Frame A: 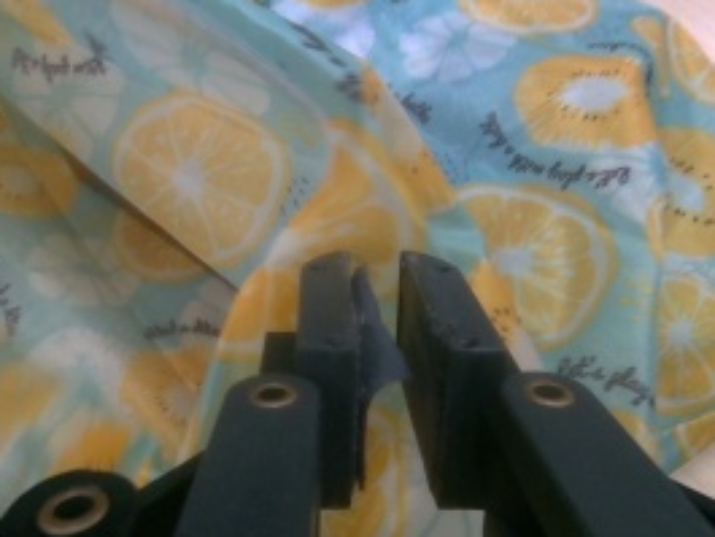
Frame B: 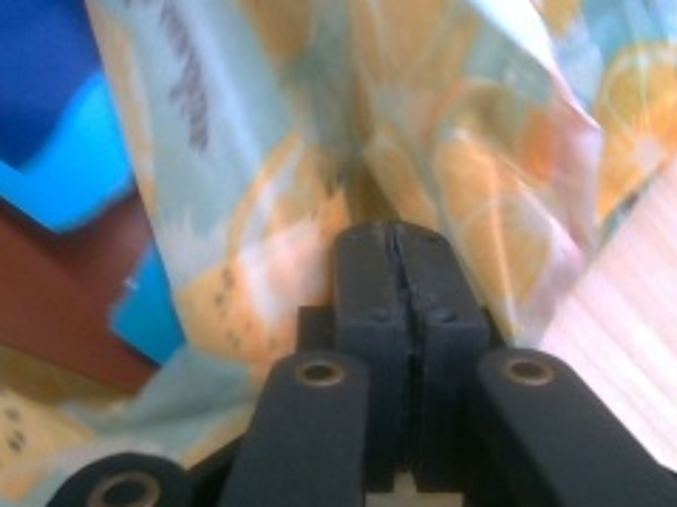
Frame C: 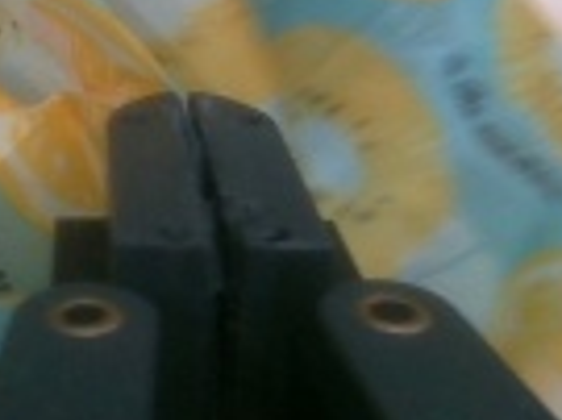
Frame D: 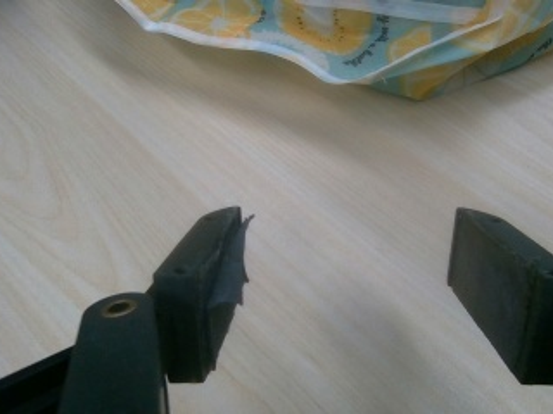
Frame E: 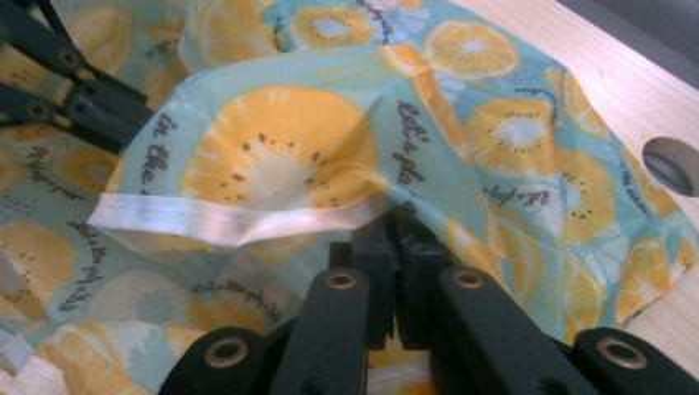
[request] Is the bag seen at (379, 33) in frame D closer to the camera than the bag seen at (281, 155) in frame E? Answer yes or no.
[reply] No
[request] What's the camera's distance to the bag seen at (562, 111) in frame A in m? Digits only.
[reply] 0.196
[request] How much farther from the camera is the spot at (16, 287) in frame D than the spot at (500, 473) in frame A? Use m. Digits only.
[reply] 0.079
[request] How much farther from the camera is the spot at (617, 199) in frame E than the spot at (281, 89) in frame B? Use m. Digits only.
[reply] 0.086
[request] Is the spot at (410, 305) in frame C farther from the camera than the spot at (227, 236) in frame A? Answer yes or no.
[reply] No
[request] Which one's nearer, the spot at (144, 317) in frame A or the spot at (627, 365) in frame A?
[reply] spot at (627, 365) in frame A
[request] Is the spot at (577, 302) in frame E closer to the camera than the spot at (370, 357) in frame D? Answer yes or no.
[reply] No
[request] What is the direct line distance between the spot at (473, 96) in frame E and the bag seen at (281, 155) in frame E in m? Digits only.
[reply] 0.122
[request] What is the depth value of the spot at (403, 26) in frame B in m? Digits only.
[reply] 0.095
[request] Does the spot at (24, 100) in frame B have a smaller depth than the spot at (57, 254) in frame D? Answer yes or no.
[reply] Yes
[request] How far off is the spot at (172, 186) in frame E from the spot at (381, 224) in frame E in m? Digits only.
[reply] 0.057
